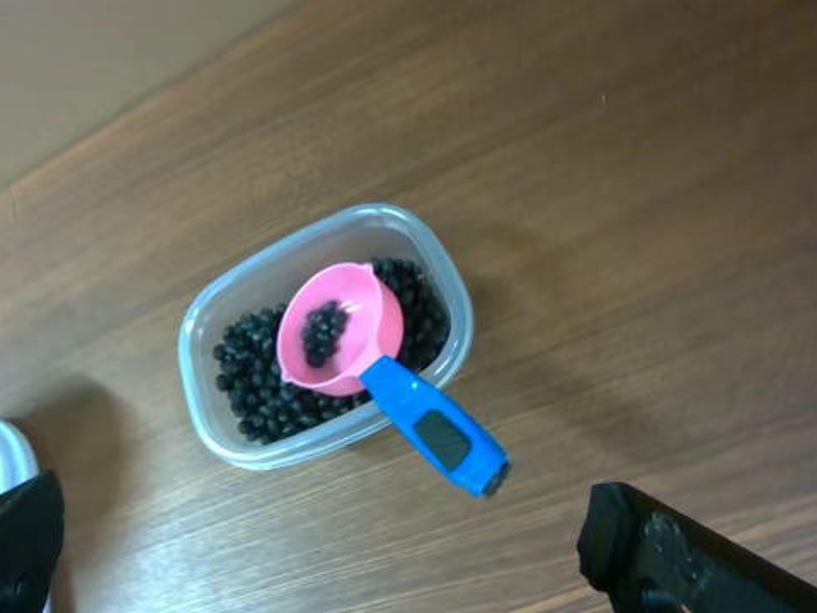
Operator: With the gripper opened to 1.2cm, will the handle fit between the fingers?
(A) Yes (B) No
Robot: (B) No
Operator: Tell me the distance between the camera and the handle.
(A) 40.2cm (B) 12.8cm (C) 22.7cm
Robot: (C) 22.7cm
